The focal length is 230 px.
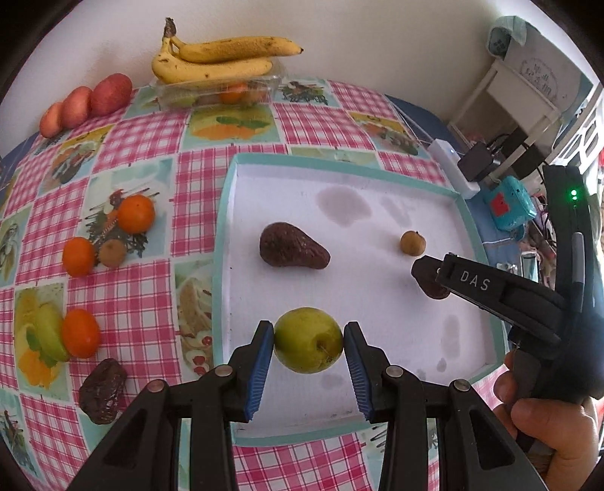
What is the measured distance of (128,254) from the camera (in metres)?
0.159

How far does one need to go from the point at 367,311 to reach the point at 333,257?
56 millimetres

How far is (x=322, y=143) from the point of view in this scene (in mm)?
251

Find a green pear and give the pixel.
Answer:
(51, 332)

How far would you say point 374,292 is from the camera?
0.198 meters

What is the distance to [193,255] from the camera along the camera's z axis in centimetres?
17.4

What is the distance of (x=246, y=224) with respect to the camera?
7.56 inches

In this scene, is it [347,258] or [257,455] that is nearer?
[257,455]

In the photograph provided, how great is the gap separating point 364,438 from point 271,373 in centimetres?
9.8

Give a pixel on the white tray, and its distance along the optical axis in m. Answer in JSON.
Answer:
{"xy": [223, 234], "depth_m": 0.158}

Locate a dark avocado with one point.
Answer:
[102, 391]

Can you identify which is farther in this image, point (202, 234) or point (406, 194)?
point (406, 194)

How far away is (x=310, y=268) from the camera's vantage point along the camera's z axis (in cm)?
19.1

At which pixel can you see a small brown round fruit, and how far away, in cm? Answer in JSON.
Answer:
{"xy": [412, 243], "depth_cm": 20.6}

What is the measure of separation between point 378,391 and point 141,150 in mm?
304

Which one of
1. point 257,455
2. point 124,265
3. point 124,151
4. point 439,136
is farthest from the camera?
point 439,136

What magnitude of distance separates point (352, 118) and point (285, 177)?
7.80 inches

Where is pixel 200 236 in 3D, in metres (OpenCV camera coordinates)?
(-0.090, -0.025, 0.182)

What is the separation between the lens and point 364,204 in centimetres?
23.3

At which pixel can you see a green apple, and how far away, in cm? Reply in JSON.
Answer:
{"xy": [308, 340], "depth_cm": 10.2}

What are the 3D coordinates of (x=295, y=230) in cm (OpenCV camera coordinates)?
(-0.8, -2.6, 16.9)

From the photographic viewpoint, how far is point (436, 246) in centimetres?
24.1
